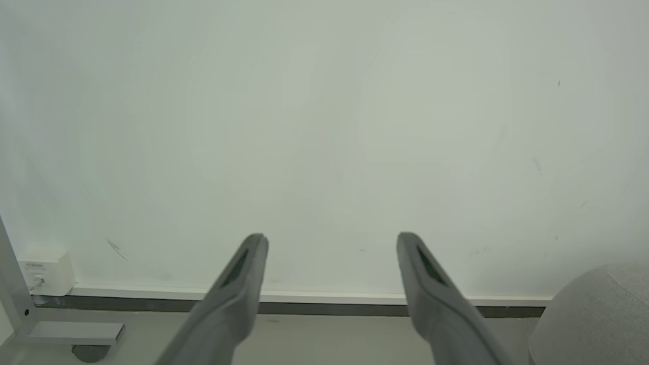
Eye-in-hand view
Question: From this vantage point, how far off is point 333,39? Tell me briefly.
Answer: About 57.4cm from the camera.

Question: Tell me the distance between point 375,16 and point 126,105. Tell me briefly.
Answer: Straight line: 46.1cm.

Question: Depth reading at point 375,16? Tell me briefly.
Answer: The camera is 56.7cm from point 375,16.

Question: Compute the norm of the vector from point 627,27 to point 333,39. Tell me briefly.
Answer: Somewhere around 55.5cm.

Question: Length of the straight line joining point 377,226 and point 508,322? Tell me briefly.
Answer: ~48.4cm

Question: Tell me the distance between the camera and point 627,27. Tell me briefly.
Answer: Depth: 59.9cm.

Question: If I'm looking through this camera, how far away is point 623,253? Tell me briefly.
Answer: I'd estimate 78.5cm.

